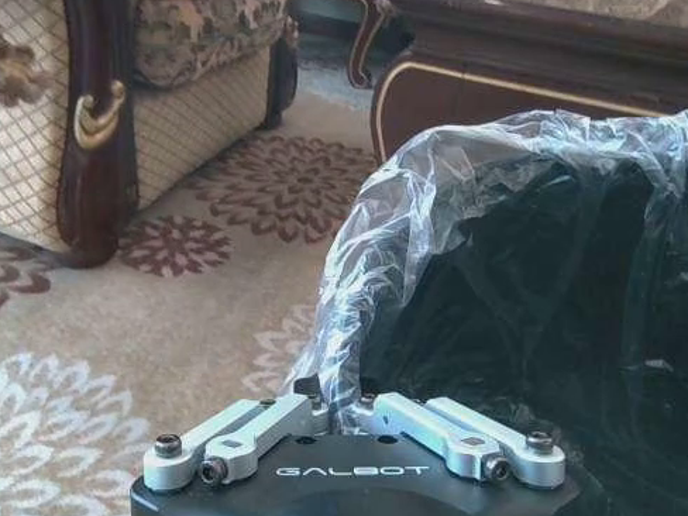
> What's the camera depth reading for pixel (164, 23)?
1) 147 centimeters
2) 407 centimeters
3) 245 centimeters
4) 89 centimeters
4
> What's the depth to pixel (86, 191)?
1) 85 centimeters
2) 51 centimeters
1
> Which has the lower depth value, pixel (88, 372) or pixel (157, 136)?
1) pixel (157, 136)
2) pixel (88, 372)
2
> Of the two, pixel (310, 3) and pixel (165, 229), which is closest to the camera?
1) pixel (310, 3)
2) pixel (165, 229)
2
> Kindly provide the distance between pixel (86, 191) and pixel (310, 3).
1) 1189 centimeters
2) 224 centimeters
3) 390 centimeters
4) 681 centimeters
2
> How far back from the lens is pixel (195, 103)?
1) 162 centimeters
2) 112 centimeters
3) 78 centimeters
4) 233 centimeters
2
